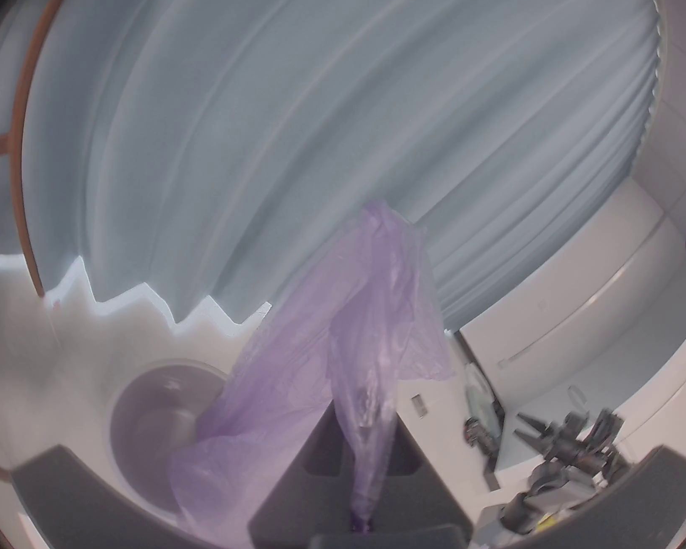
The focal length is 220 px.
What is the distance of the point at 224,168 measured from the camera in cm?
27.6

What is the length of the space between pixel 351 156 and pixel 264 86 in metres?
0.18

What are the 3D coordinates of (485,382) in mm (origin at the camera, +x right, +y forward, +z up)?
(1396, 1747, -1072)

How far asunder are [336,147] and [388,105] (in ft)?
0.38

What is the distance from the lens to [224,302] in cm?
54.3

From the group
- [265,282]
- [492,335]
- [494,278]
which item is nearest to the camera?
[265,282]

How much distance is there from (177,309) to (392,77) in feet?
2.15

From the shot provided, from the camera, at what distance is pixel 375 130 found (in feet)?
1.09

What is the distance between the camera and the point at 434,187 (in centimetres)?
46.9

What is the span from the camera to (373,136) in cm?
33.5

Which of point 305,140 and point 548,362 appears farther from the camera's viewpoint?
point 548,362

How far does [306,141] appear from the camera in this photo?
360 mm

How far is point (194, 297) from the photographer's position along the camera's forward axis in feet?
1.50

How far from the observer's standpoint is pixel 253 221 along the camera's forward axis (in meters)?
0.43

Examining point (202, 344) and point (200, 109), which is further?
point (202, 344)

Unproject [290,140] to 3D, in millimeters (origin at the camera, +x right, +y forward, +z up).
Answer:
(-94, 344, 234)

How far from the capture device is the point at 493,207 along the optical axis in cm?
64.1

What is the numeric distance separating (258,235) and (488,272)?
4.117 ft

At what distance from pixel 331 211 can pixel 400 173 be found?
201 millimetres

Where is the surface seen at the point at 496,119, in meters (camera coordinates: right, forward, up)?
(0.350, 0.367, 0.362)

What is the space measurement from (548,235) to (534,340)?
3.663 feet

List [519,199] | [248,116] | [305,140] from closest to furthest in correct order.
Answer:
[248,116] → [305,140] → [519,199]

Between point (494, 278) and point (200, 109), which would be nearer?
point (200, 109)
